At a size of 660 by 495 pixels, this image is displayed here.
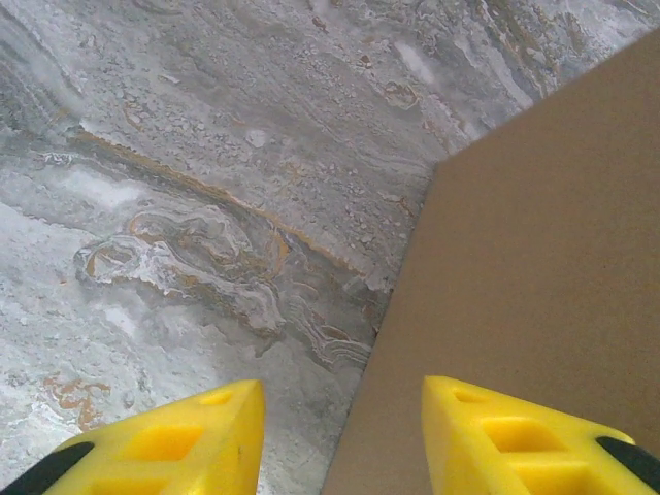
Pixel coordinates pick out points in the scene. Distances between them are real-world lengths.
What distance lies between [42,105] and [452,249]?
0.212 m

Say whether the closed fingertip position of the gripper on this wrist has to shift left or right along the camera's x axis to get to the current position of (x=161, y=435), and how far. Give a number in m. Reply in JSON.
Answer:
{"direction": "left", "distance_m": 0.032}

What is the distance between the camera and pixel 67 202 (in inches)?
7.60

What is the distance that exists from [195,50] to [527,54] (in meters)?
0.222

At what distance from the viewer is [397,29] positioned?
25.4 cm

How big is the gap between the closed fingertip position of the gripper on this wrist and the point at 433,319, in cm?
10.4

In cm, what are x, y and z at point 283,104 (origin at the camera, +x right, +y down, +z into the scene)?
(-2.9, -8.1, 22.8)

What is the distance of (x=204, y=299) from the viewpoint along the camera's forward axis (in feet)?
0.672

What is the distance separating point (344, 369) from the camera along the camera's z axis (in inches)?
8.66

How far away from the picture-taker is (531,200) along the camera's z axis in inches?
6.34

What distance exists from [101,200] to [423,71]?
0.201 meters

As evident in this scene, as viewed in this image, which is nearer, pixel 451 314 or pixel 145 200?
pixel 451 314

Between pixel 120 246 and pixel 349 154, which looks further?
pixel 349 154

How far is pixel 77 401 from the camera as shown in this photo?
7.27 inches

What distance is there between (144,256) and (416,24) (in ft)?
0.710

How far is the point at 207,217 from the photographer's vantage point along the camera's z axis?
0.210m

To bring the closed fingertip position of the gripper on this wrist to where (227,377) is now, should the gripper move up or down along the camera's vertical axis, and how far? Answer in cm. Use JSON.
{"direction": "down", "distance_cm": 3.0}

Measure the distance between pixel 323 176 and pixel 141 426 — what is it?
17.8 centimetres

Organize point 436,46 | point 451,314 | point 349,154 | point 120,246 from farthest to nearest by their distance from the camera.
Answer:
1. point 436,46
2. point 349,154
3. point 120,246
4. point 451,314

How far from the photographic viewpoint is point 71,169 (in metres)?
0.195

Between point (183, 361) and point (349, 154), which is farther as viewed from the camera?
point (349, 154)

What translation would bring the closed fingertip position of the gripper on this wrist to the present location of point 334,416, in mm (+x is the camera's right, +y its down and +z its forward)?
(-2, 55, 123)

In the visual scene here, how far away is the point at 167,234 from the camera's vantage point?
0.668 ft

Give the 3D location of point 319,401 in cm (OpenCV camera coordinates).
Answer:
(-0.8, 8.1, 21.4)

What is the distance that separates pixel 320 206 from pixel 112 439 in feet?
0.569

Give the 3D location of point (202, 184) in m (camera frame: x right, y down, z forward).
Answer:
(-0.069, -0.033, 0.211)

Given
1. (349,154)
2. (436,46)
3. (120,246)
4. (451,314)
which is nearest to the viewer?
(451,314)
